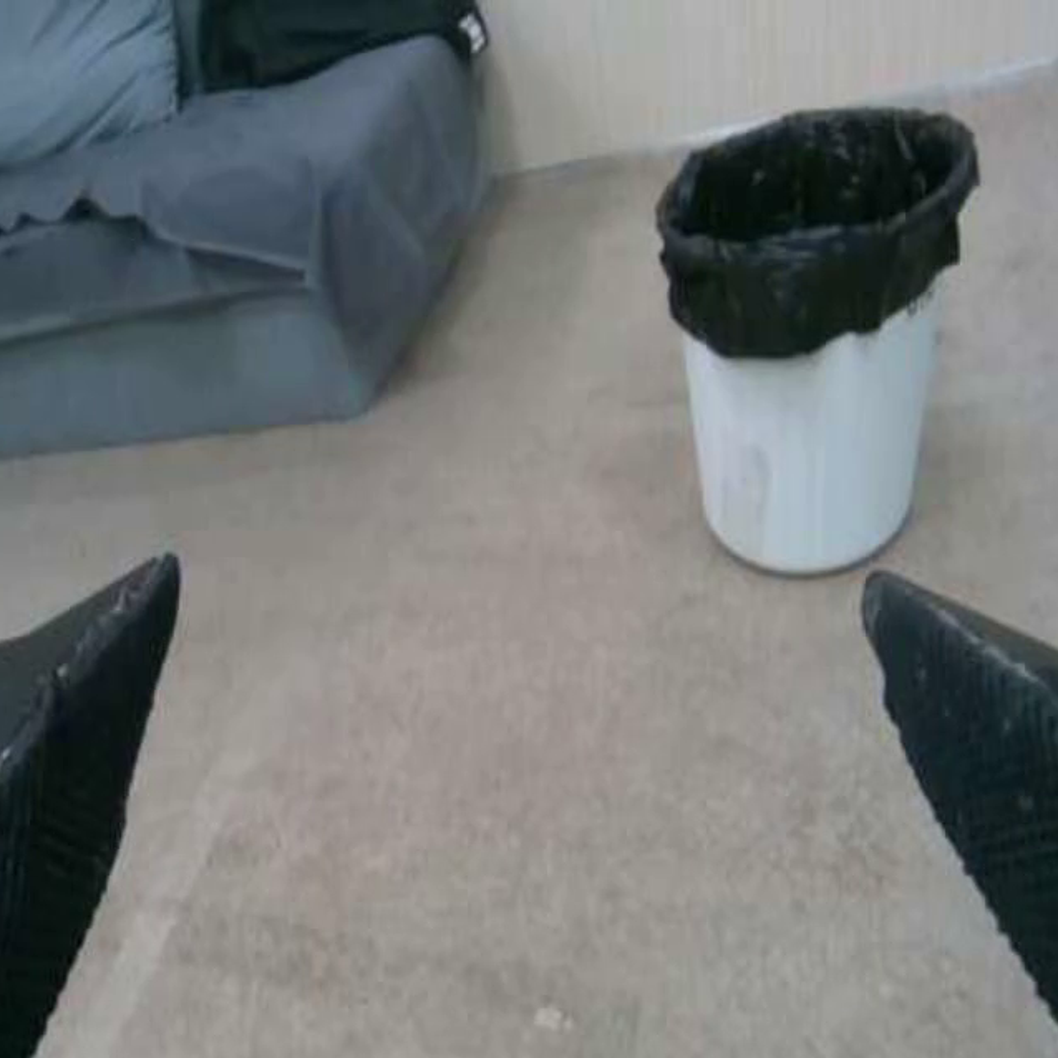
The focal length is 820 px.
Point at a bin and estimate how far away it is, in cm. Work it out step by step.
Pixel: (773, 287)
Edges: (673, 305), (932, 358)
Size in pixels = sqrt((932 - 673)**2 + (358 - 305)**2) = 264 px
Physical size ~ 21.8 cm
Distance = focal length * physical size / size in pixels = 820 * 21.8 / 264 = 67.7 cm
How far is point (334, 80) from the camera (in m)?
1.36
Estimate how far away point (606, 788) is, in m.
0.68
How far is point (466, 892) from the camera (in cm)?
65.2
